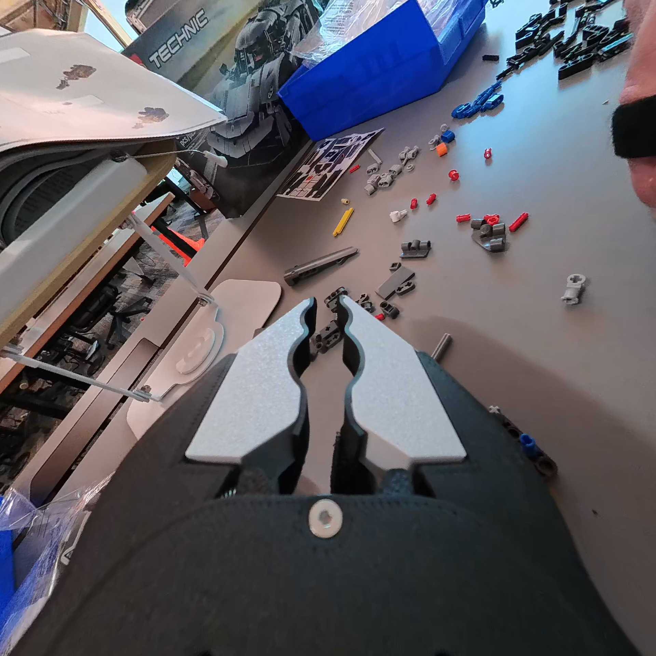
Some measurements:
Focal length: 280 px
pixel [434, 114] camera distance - 35.6 centimeters.
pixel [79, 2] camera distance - 470.4 centimeters.
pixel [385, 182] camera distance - 31.9 centimeters.
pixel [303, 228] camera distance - 38.1 centimeters.
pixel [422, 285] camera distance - 21.6 centimeters.
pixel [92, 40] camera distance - 29.8 centimeters.
